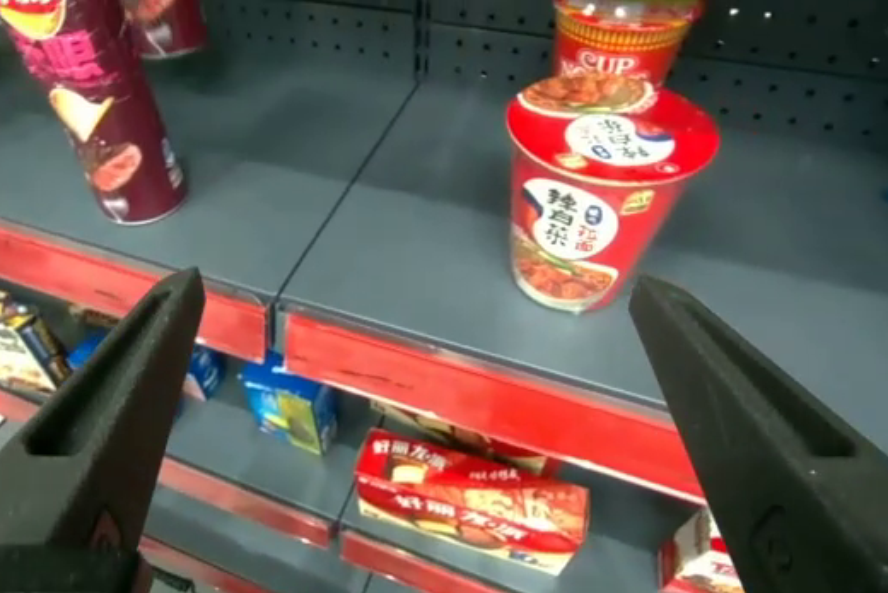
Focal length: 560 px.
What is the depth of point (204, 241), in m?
0.393
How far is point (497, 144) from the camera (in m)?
0.458
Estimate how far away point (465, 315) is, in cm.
34.2
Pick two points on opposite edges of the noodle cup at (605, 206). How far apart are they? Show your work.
Physical span: about 10.9 cm
Endpoints: (597, 307), (614, 113)
Apparent span = sqrt((614 - 597)^2 + (307 - 113)^2) = 195 px
